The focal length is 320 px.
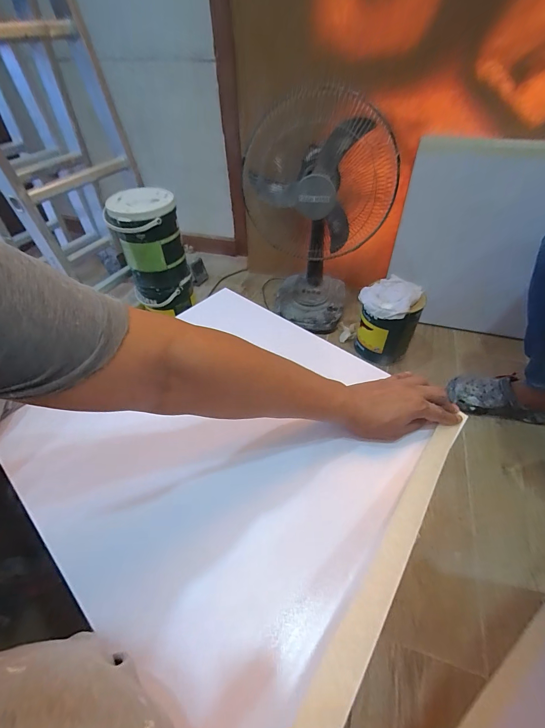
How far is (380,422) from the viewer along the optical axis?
1.309ft

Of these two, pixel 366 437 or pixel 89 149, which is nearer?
pixel 366 437

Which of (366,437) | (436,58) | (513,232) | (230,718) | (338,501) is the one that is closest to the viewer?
(230,718)

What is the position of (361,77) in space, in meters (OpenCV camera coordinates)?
(0.231, -0.740, 0.826)

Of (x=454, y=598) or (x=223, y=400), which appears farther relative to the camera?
(x=454, y=598)

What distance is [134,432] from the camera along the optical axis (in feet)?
1.46

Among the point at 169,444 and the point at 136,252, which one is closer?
the point at 169,444

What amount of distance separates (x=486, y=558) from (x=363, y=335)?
59.4cm

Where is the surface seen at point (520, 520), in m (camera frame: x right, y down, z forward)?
(0.530, 0.334, 0.683)

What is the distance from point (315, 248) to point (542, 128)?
24.16 inches

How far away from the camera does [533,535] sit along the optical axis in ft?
2.17

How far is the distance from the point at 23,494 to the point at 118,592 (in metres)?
0.18

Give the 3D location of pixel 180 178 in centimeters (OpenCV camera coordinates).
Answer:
(-41.4, -83.2, 143.5)

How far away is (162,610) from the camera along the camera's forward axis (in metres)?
0.31

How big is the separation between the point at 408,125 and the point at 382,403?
0.93m

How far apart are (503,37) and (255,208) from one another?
67.2cm

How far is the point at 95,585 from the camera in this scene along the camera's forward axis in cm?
33.0

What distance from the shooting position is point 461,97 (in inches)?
33.36

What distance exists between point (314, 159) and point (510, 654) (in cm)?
111.7

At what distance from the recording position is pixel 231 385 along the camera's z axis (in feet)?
0.94

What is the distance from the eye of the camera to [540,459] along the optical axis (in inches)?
30.23

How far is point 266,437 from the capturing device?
0.44 meters

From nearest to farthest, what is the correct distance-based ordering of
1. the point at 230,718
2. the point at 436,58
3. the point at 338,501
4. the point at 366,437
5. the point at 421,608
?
the point at 230,718
the point at 338,501
the point at 366,437
the point at 421,608
the point at 436,58
